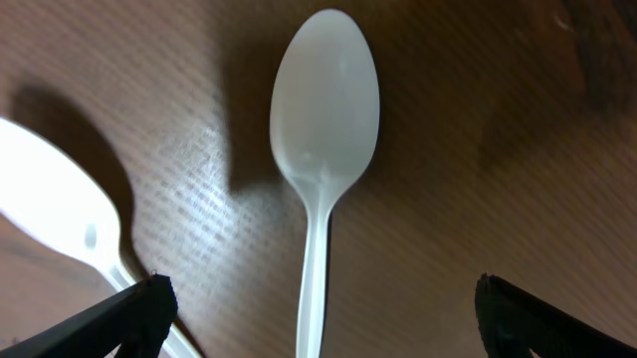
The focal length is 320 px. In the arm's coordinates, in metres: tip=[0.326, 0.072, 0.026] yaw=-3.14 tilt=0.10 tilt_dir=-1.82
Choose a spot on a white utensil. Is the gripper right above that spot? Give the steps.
White utensil: at (56, 204)
Spot straight below the gripper: (316, 231)
Gap right in the picture ≈ -0.098 m
Gap up in the picture ≈ 0.013 m
Picture right, in the arm's axes = (cos(yaw), sin(yaw)) = (cos(-3.14), sin(-3.14)) = (-1.000, -0.002)
Picture up, in the arm's axes = (-sin(yaw), cos(yaw)) = (0.002, -1.000)
Move = gap right × picture right + gap up × picture up = -0.098 × (-1.000, -0.002) + 0.013 × (0.002, -1.000) = (0.098, -0.013) m
Goal = tip + move = (0.326, 0.072) + (0.098, -0.013) = (0.424, 0.059) m
Distance to move = √(0.098² + (-0.013)²) = 0.099 m
Lined up (within 0.02 m)? 0.099 ≥ 0.02, so no
